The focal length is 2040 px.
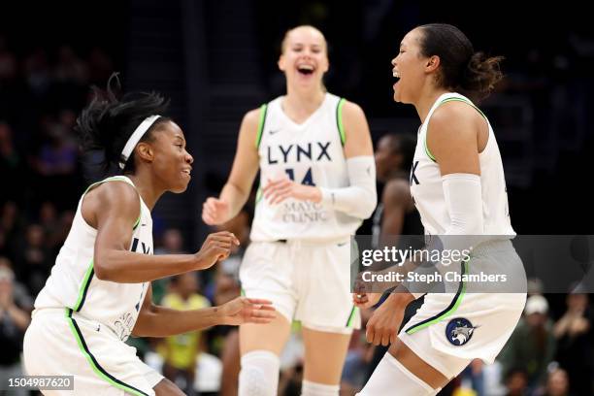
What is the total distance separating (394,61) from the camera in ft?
28.8

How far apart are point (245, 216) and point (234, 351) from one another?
4.52 m

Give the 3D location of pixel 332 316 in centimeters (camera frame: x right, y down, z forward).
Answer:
(19, 64, 1101)

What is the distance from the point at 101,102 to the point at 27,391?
925 centimetres

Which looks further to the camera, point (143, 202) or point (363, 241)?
point (363, 241)

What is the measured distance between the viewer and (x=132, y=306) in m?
8.61

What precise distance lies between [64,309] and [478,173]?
5.86ft

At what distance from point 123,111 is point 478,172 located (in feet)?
6.46

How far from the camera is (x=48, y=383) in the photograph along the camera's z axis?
8.23 metres

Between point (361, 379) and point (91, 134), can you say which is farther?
point (361, 379)

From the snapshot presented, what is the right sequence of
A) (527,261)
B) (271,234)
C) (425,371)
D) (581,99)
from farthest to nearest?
1. (581,99)
2. (527,261)
3. (271,234)
4. (425,371)

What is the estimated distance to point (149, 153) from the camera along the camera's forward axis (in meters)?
8.96

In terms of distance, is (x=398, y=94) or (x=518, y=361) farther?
(x=518, y=361)

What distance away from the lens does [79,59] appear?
31.8 m

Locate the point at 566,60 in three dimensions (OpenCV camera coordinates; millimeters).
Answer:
(3455, -1762, 26151)

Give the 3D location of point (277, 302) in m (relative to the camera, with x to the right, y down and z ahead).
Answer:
(-0.11, 0.56, 10.88)

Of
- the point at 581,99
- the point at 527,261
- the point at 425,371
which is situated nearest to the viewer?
the point at 425,371

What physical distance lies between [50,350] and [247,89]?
2107 cm

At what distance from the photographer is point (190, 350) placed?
741 inches

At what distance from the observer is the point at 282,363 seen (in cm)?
1839

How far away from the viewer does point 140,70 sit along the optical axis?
29.9 meters

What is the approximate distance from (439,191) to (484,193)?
204mm

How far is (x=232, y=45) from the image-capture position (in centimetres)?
3086
